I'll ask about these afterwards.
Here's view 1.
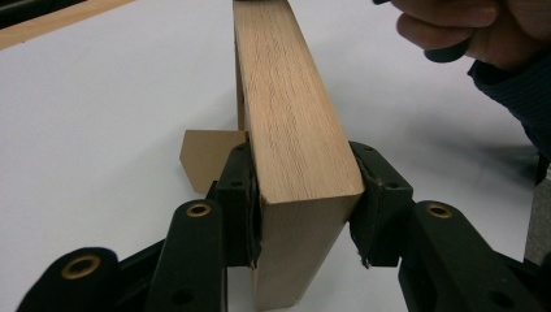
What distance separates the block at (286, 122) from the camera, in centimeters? Depth: 7.6 cm.
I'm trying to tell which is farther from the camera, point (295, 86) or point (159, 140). Farther: point (159, 140)
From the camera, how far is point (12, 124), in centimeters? Its depth is about 23.9 cm.
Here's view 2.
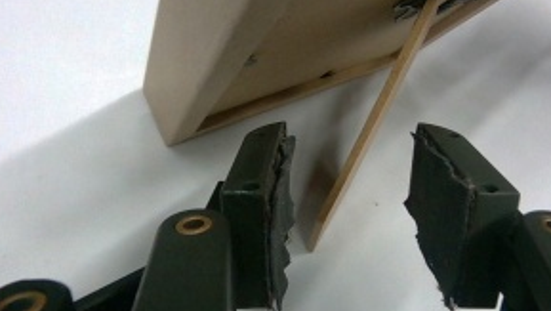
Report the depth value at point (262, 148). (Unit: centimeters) Its depth is about 9.2 cm.
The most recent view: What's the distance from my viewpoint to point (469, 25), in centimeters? The camera is 23.2 cm from point (469, 25).
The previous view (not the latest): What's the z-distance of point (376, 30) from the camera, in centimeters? The depth is 36.9 cm.
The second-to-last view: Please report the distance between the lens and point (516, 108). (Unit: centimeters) Around 17.5 cm.
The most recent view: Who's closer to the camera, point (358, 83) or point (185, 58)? The nearer one is point (185, 58).
